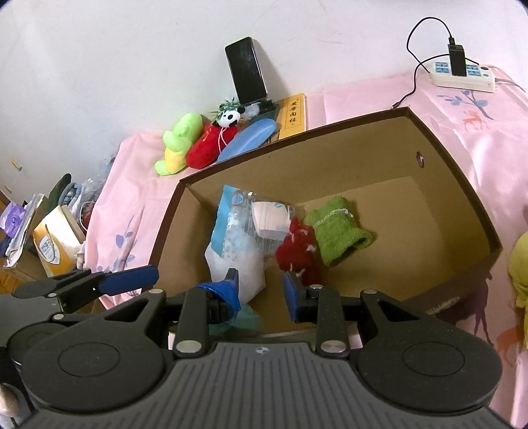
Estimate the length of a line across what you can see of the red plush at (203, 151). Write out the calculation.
Actual span ≈ 12.5 cm
Edge pixels: (191, 167), (222, 127)
Apparent span = sqrt((222 - 191)^2 + (167 - 127)^2) = 51 px
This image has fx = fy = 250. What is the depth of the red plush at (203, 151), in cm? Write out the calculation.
Distance from the camera = focal length * actual span / apparent span = 250 * 12.5 / 51 = 61.3 cm
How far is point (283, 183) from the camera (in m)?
0.345
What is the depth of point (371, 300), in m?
0.079
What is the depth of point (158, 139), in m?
0.745
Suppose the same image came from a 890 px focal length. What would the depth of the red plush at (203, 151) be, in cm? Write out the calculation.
Distance from the camera = focal length * actual span / apparent span = 890 * 12.5 / 51 = 218.1 cm
